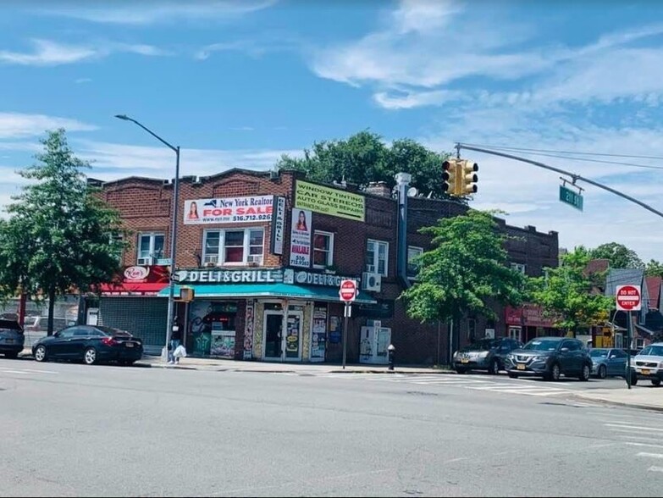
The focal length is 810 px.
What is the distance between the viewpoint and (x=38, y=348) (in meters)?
30.2

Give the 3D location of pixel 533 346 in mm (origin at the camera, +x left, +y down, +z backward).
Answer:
(-7857, 3813, -31484)

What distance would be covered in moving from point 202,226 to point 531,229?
23224 millimetres

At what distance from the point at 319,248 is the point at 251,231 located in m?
3.31

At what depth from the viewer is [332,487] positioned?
27.0 feet

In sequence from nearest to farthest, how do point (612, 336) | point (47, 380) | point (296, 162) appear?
point (47, 380)
point (612, 336)
point (296, 162)

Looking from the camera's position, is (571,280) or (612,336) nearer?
(571,280)

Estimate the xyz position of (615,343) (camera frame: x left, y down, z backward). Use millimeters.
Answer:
(-21274, 7081, -60562)

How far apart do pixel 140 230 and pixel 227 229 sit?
5.79m

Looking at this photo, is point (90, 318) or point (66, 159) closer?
point (66, 159)

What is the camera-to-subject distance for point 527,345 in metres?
31.8

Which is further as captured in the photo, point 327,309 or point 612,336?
point 612,336

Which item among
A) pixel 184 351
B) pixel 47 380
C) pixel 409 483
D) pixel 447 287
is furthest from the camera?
pixel 447 287

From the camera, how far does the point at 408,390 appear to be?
2208cm

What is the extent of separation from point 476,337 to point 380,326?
890 cm

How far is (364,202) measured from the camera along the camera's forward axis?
39125mm

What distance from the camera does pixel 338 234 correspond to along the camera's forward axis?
3778 cm

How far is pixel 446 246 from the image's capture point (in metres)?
37.7

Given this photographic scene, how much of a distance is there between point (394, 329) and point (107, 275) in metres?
14.3

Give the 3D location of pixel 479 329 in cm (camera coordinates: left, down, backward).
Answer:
(-858, 468, -4675)

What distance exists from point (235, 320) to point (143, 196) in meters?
8.85

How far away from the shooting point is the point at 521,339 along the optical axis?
50.9 meters

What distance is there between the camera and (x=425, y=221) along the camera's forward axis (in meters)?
42.7
